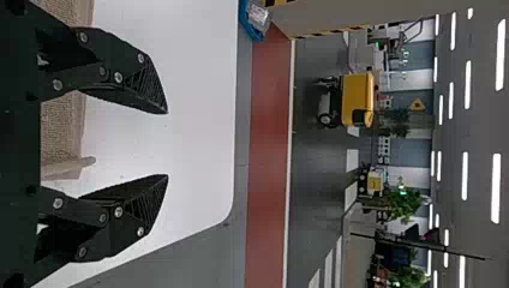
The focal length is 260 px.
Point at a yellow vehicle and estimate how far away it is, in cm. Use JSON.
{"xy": [348, 100], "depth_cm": 368.5}
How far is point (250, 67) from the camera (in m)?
2.119
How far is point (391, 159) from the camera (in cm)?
1330.4
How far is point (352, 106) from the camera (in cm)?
364.5
